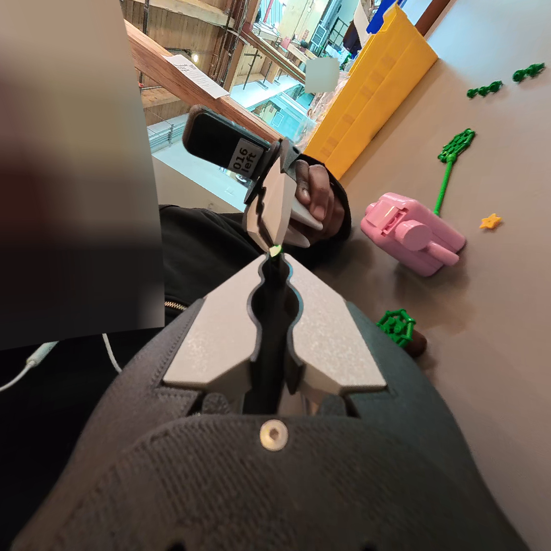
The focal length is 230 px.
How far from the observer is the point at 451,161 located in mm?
197

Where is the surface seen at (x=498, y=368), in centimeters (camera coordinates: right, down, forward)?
(9.7, 4.1, 10.0)

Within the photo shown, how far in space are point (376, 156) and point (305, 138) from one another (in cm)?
29.6

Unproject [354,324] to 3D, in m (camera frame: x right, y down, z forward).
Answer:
(0.028, 0.018, 0.083)

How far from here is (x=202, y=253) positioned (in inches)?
13.47

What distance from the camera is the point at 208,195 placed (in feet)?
12.419

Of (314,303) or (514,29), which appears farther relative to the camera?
(514,29)

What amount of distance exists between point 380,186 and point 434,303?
21.5 centimetres

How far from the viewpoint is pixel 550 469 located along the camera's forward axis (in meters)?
0.075

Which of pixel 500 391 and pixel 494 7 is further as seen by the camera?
pixel 494 7

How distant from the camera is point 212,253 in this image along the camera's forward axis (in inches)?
13.82

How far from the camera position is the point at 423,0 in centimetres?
60.4

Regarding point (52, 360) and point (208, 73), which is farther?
point (208, 73)

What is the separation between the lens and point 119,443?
0.052 metres

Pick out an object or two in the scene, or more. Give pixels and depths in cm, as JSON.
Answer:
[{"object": "pink lego block", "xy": [411, 232], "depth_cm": 13.0}]

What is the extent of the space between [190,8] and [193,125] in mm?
5081

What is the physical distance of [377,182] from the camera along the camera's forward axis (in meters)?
0.325

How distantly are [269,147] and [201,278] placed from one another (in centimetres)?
18.2
